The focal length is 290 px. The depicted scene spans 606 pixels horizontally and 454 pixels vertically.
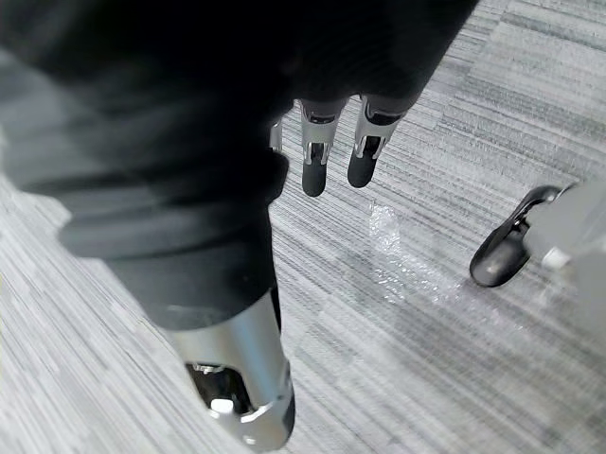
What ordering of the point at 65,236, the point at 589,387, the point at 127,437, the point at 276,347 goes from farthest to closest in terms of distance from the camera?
the point at 127,437
the point at 589,387
the point at 276,347
the point at 65,236

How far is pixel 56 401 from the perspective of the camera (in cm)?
94.9

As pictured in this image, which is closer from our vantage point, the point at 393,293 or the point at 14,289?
the point at 393,293

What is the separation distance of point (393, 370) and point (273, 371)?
1.838 ft

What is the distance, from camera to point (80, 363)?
35.16 inches

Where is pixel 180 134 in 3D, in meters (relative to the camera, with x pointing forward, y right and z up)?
(0.054, -0.022, 0.020)

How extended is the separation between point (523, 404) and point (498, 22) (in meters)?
0.709

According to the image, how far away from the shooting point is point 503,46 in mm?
534

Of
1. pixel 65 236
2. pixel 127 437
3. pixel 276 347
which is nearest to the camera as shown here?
pixel 65 236

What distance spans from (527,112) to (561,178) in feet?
0.438

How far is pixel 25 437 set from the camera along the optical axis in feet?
3.435

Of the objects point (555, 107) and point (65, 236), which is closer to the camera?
point (65, 236)

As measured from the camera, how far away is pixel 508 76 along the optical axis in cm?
52.6

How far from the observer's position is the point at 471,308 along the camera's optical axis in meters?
0.524

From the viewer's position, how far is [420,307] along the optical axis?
1.816 ft

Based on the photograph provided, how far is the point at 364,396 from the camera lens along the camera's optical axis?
589 mm

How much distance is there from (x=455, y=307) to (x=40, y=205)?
130.5cm

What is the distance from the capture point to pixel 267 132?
0.065m

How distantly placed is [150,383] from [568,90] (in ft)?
3.714

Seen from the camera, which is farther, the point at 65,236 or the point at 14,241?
the point at 14,241

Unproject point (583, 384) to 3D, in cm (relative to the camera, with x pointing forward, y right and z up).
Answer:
(45.3, 47.8, -24.4)

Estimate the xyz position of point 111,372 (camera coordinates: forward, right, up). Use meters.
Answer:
(0.832, -0.536, -0.397)

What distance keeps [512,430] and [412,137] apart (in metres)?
0.575
